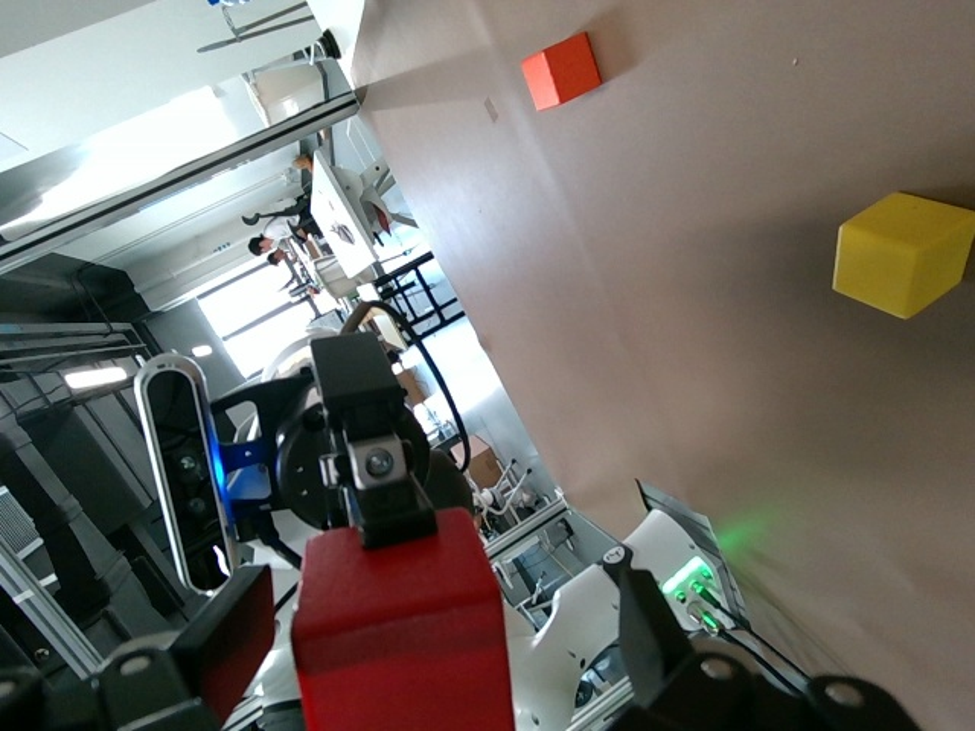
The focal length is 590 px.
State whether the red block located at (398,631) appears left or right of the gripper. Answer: left
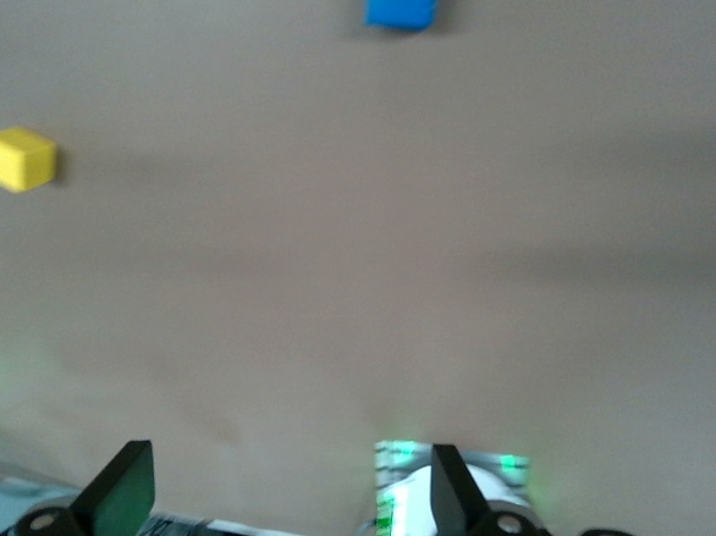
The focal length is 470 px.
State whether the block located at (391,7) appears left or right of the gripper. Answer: right
